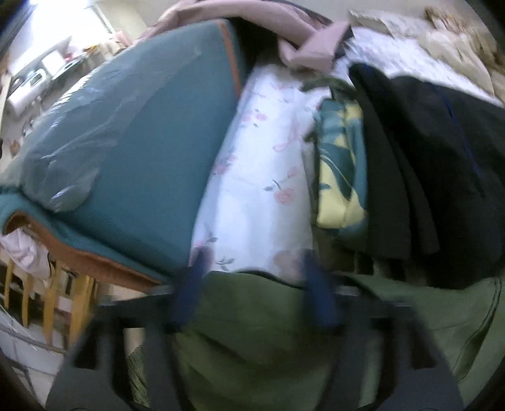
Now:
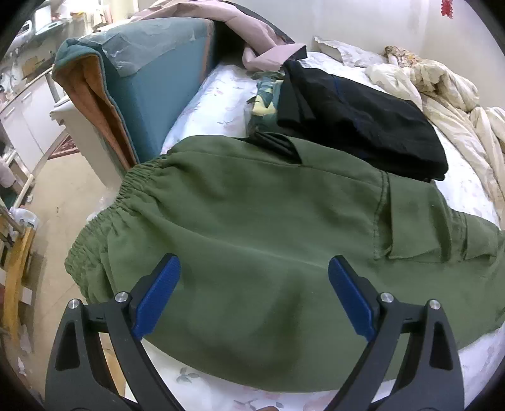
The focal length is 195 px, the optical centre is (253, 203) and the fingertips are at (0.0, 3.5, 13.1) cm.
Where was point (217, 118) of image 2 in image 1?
[264, 176]
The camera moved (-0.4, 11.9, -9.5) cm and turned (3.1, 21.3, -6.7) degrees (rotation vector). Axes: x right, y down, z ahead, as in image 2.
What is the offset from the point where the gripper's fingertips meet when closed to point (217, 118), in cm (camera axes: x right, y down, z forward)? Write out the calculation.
Same point in image 1: (264, 176)
Lens distortion: too large to triangulate
Estimated depth: about 29.4 cm
Right of the camera: about -5.8 cm
Down from the camera: about -14.0 cm
Offset = (right, down, depth) - fingertips = (-5.8, -14.0, 29.4) - (0.0, 3.5, 13.1) = (-5.8, -17.5, 16.3) cm
Would the fingertips close on that exact spot? no
